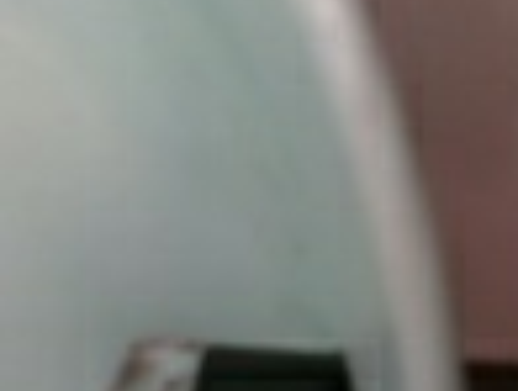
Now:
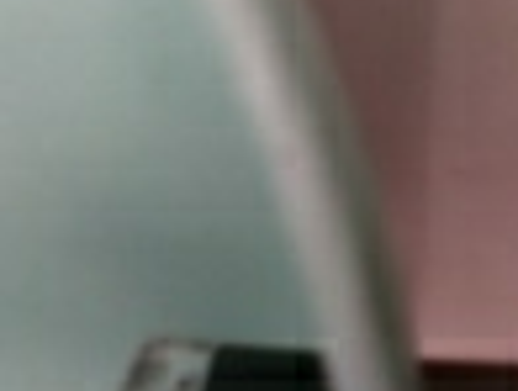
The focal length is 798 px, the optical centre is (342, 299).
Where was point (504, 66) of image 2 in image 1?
out of view
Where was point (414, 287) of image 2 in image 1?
out of view
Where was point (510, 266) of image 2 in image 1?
out of view
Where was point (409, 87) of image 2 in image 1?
out of view
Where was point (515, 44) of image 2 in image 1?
out of view
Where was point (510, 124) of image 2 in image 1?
out of view
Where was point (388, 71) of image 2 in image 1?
out of view
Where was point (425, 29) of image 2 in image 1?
out of view
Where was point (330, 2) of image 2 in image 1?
out of view
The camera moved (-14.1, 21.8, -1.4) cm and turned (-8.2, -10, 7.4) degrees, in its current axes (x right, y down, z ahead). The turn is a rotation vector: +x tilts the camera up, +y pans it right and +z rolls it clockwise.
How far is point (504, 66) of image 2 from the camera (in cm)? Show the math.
In image 1: out of view, so can't triangulate
Depth ~ 21.1 cm
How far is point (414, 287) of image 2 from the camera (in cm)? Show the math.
In image 1: out of view, so can't triangulate
Depth ~ 24.3 cm
